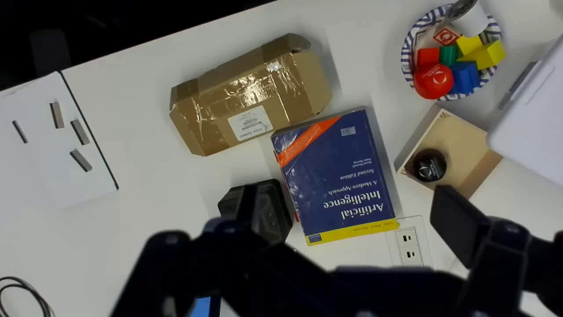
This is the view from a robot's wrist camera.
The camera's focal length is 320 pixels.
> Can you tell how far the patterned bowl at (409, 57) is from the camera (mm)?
The patterned bowl at (409, 57) lies at roughly 536 mm from the camera.
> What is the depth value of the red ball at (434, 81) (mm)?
The camera sees the red ball at (434, 81) at a depth of 501 mm.
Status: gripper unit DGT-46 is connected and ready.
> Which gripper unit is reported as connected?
Unit DGT-46
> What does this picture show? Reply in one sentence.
A white tabletop seen from above holds a textbook, a taped cardboard box, a bowl of colourful blocks, a wooden tray and other items, with dark gripper parts at the bottom edge.
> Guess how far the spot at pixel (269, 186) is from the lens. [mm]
Along the camera's viewing axis, the spot at pixel (269, 186) is 649 mm out.
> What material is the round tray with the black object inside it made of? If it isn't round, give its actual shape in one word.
Rectangular
